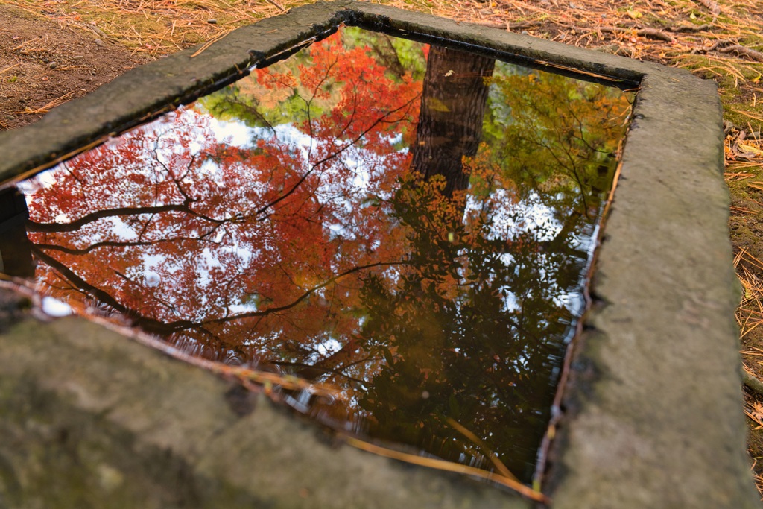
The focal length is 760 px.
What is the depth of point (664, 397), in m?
0.423
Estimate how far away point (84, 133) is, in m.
0.574
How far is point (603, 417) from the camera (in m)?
0.410
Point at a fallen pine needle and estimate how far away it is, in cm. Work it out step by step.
Location: (448, 467)
Endpoints: (344, 438), (548, 499)
Size in pixels = sqrt((548 - 344)**2 + (499 - 438)**2) = 213 px
True size ~ 11.0 cm
Distance = focal length * true size / size in pixels = 760 * 11.0 / 213 = 39.2 cm
